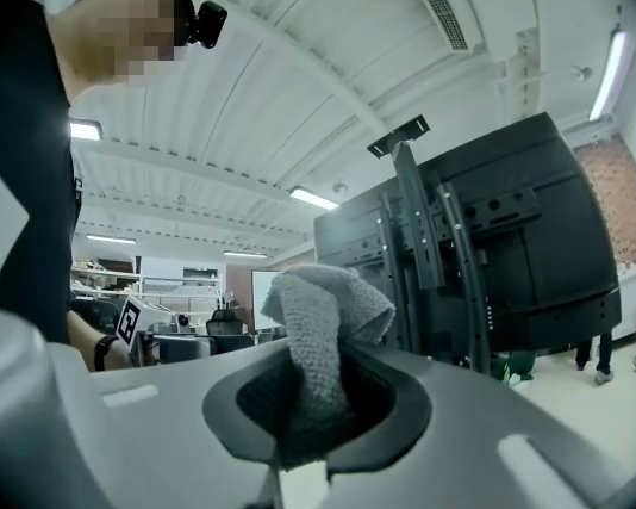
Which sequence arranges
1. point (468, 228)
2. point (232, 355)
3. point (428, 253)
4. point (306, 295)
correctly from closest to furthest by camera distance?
point (232, 355)
point (306, 295)
point (468, 228)
point (428, 253)

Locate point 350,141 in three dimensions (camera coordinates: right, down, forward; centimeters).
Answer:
(38.1, -133.1, 187.2)

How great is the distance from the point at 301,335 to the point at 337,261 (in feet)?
2.626

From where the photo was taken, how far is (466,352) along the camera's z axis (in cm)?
39.8

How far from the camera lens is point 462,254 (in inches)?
14.63

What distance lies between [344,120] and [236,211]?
8.558 ft

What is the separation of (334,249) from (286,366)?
0.834 metres

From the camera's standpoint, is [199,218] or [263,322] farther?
[199,218]

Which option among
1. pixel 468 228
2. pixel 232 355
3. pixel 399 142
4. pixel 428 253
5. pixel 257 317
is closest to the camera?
pixel 232 355

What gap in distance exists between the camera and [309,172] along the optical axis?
2.408 metres

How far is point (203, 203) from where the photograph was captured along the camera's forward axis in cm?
283.8

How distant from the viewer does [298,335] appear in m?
0.084

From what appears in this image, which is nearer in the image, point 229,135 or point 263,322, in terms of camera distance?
point 229,135

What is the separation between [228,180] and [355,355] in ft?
8.665

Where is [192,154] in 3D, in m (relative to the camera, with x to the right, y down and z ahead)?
(-1.539, -1.197, 1.755)

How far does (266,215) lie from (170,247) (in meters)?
2.834

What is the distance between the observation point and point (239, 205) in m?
3.092

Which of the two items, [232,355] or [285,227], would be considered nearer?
[232,355]

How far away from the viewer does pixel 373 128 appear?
60.61 inches

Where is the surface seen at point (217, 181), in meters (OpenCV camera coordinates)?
(-1.323, -0.938, 2.080)

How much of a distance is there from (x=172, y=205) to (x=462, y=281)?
395.8 centimetres

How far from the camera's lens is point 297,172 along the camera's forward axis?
94.20 inches

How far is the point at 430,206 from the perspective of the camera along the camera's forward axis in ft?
1.583
